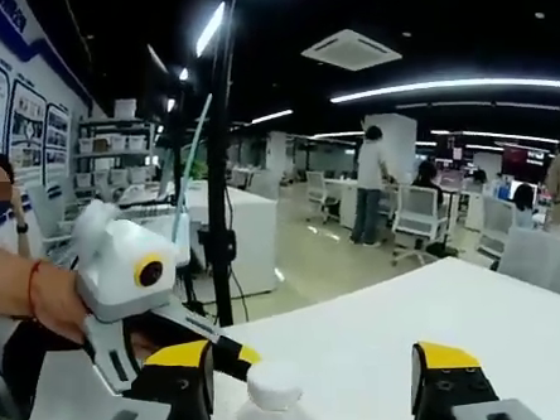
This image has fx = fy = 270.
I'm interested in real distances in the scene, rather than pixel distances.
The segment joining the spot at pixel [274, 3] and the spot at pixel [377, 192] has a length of 2.75 metres.
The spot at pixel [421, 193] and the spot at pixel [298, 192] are 2.82 metres apart.
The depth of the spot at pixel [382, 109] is 5.21 metres.
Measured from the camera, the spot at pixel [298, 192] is 5.12 metres away.
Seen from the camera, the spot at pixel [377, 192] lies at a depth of 3.47 metres.
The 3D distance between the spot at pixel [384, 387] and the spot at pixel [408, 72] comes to 4.34 metres.
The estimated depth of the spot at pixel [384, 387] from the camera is 0.29 metres.
